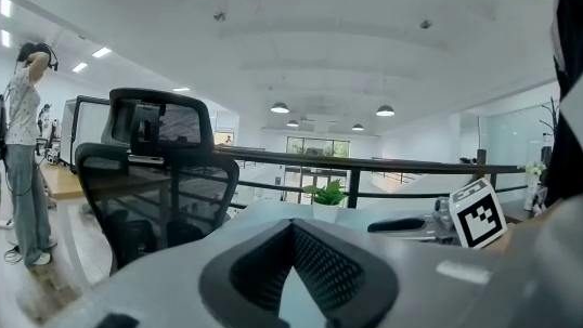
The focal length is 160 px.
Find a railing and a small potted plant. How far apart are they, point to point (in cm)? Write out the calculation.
Railing: pixel (320, 161), depth ≈ 103.2 cm
Small potted plant: pixel (329, 196), depth ≈ 59.4 cm
Offset across the image ≈ 9.4 cm
Depth offset = 103.2 − 59.4 = 43.8 cm
Distance = √(offset across the image² + depth offset²) = √(9.4² + 43.8²) = 44.8 cm
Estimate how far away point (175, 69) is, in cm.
250.9
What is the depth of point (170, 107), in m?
0.358
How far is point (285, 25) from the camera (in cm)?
291.7
